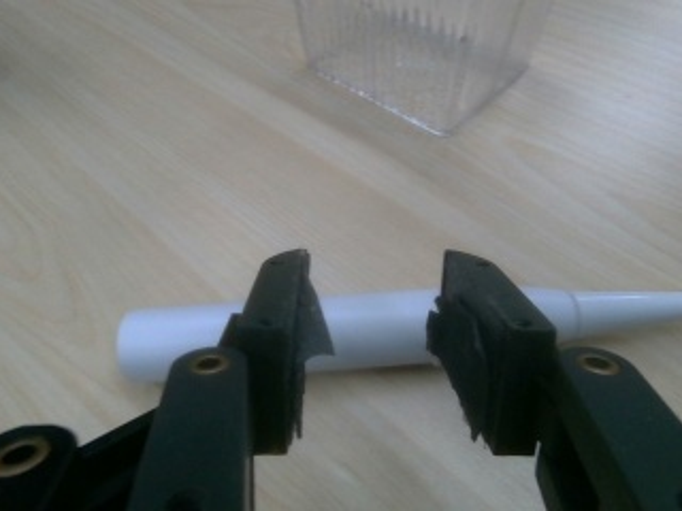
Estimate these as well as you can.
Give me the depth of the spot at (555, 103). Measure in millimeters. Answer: 237 millimeters
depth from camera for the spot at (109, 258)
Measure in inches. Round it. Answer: 8 inches
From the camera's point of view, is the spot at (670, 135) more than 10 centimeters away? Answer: yep
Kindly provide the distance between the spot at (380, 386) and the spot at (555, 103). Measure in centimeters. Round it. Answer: 17 centimeters
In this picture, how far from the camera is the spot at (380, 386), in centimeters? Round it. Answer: 16 centimeters
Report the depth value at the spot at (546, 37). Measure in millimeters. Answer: 268 millimeters
